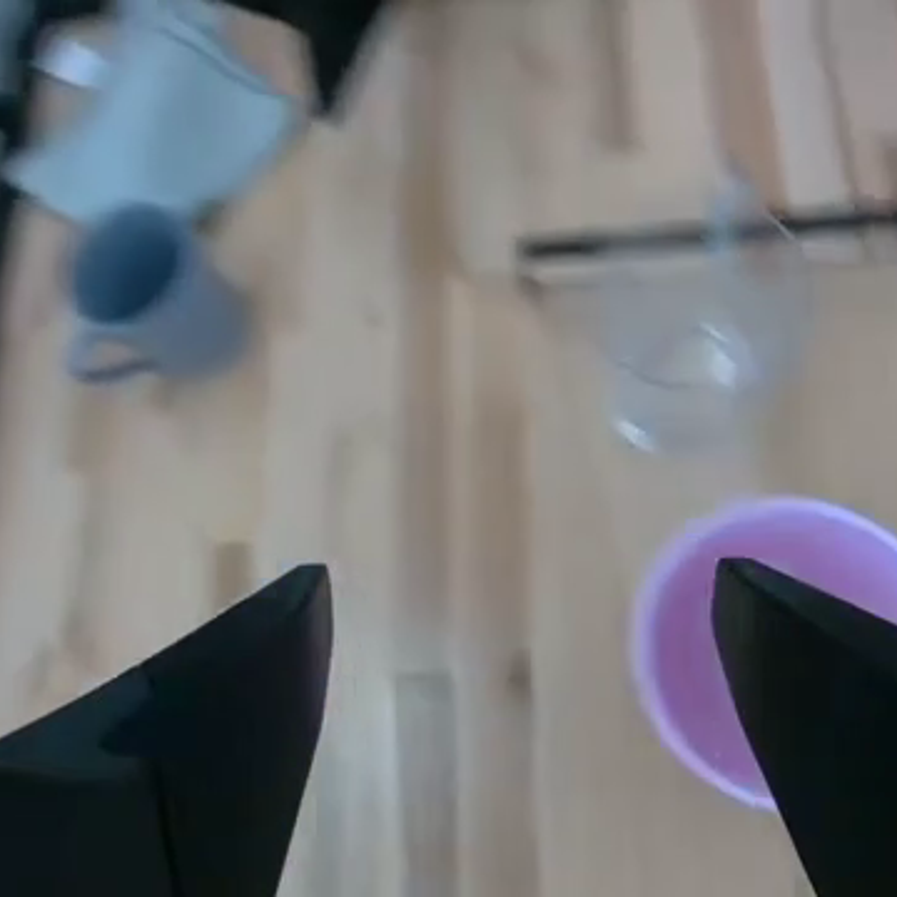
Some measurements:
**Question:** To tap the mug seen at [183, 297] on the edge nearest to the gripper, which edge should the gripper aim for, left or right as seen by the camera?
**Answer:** right

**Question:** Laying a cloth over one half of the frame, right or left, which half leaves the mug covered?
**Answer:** left

